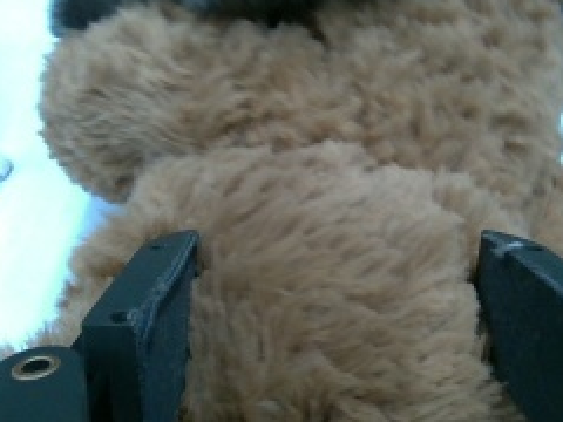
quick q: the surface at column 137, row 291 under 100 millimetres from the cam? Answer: yes
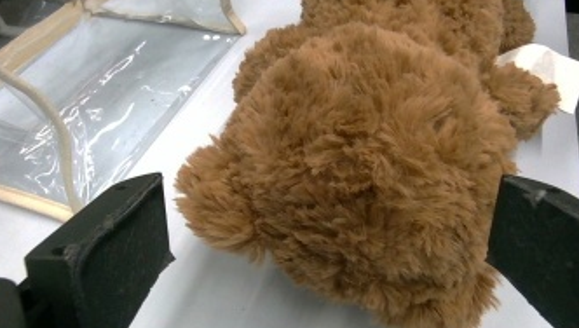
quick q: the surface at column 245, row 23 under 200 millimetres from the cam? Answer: no
